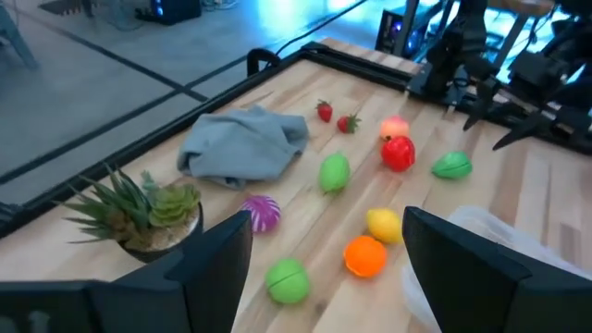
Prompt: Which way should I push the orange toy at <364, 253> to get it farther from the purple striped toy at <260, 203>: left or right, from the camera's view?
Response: Right.

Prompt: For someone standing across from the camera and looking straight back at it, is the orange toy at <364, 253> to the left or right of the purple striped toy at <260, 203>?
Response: Left.

